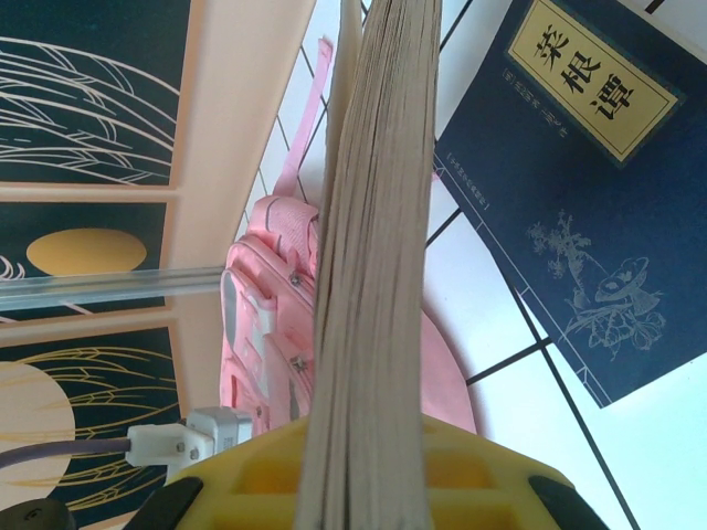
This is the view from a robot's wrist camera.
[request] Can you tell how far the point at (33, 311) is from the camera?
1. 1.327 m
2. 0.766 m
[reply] 2
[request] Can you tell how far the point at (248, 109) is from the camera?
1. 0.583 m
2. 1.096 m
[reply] 1
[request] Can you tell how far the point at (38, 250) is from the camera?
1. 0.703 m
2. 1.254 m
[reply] 1
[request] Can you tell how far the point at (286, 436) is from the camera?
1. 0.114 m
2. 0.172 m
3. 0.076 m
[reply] 3
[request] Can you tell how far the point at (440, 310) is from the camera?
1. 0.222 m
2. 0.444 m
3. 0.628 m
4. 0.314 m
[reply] 4
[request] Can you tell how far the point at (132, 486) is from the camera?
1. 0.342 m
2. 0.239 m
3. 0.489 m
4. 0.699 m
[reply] 4
